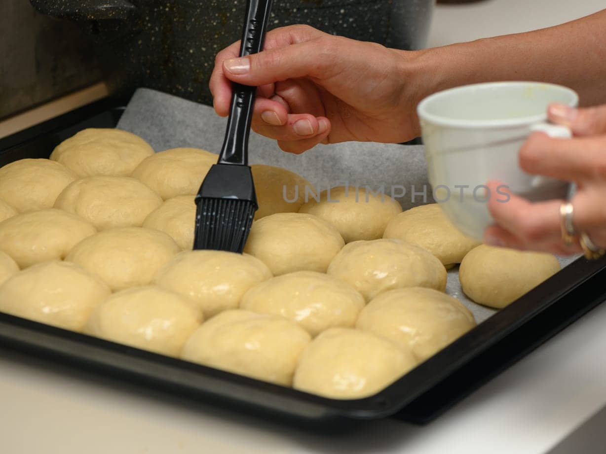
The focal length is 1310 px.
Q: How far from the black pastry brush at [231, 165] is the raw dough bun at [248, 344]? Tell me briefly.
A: About 15.0 cm, straight-line.
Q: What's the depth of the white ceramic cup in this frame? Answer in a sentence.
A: The depth is 70.3 cm.
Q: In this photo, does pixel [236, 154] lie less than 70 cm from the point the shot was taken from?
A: Nope.
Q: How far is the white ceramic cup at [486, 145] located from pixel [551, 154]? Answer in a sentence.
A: That's roughly 3.8 cm.
